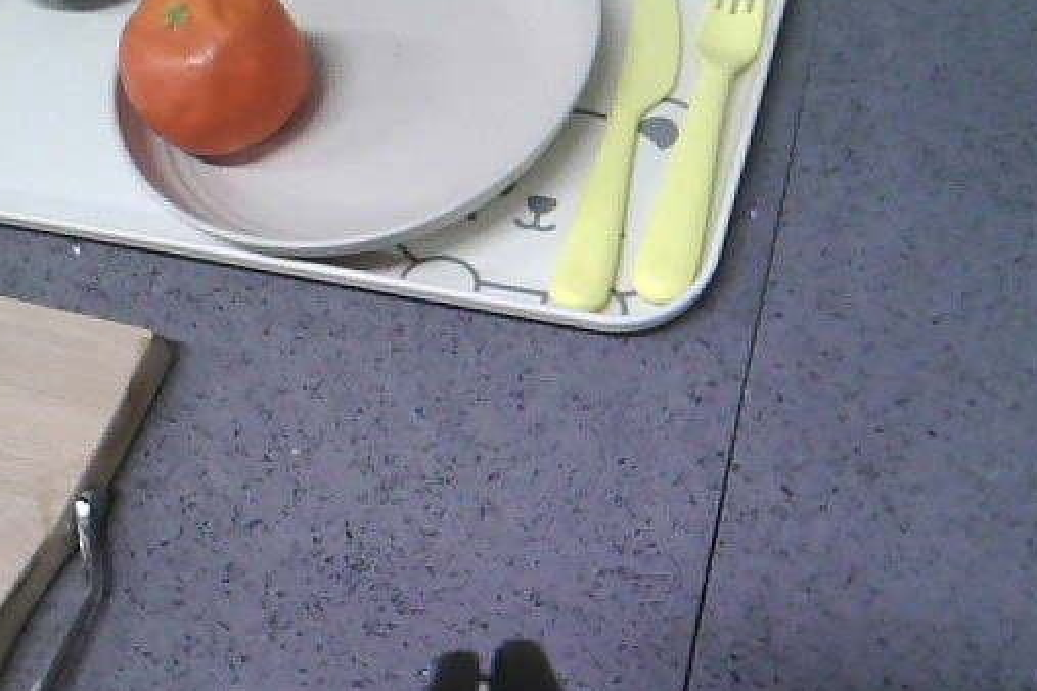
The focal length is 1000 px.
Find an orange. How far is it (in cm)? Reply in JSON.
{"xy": [215, 64], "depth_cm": 37.6}
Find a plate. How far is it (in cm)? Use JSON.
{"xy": [446, 82], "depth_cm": 42.3}
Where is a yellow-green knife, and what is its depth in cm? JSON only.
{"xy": [651, 62], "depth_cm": 40.5}
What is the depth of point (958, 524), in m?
0.314
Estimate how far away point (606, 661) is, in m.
0.313
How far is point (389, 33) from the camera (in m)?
0.440
